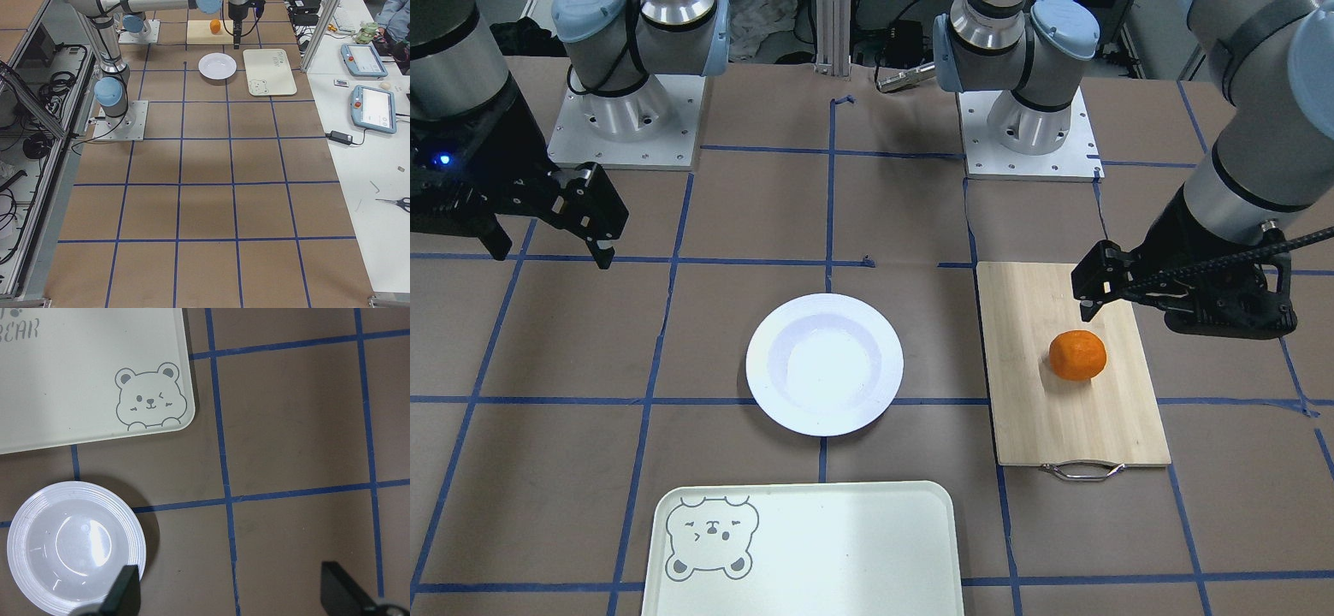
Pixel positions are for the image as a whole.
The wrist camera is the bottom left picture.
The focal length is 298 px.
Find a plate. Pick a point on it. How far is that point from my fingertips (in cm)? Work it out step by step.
Where the fingertips would meet: at (227, 569), depth: about 16.0 cm
Plate: at (73, 548), depth: about 49.8 cm
Ahead = object depth - fingertip depth = 49.8 - 16.0 = 33.8 cm
Right of the fingertips: about -23.4 cm
Down from the fingertips: about 8.8 cm
Distance = sqrt(ahead^2 + right^2 + down^2) = sqrt(33.8^2 + (-23.4)^2 + 8.8^2) = 42.0 cm
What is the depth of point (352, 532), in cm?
49.3
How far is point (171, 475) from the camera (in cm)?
49.2
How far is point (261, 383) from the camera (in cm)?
47.8
